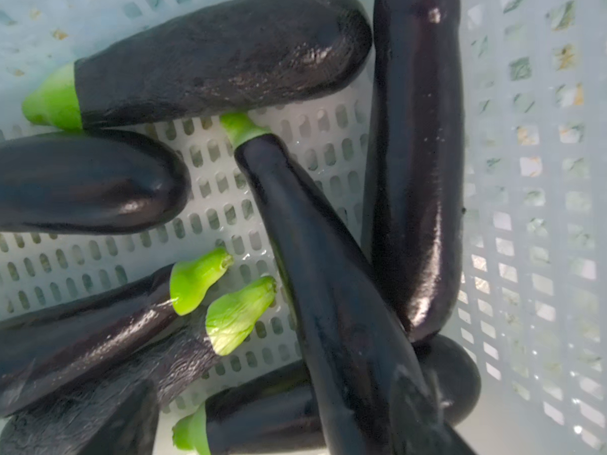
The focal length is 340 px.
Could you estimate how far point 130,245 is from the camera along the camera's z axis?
0.173 meters

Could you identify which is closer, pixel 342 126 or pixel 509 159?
pixel 509 159

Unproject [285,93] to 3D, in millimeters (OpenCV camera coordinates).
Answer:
(-8, -52, 135)

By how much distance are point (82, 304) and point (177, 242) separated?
0.169 ft

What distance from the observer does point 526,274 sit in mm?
144

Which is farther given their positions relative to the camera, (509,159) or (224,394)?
(224,394)

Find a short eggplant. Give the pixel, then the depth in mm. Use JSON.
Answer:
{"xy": [265, 417], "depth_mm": 159}

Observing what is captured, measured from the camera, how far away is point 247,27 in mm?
121

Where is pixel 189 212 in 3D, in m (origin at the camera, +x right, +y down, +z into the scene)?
(-0.061, -0.008, 0.172)

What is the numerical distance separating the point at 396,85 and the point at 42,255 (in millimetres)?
193

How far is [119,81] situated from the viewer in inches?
4.84

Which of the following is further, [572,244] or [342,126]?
[342,126]

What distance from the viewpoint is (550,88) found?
0.392ft

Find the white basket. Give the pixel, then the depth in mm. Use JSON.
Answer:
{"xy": [573, 172], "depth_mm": 119}

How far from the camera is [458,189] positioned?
136 millimetres

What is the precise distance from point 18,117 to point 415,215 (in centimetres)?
19.3

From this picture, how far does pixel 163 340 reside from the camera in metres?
0.159

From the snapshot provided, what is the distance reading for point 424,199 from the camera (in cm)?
13.4

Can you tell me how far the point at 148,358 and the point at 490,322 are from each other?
0.525 ft
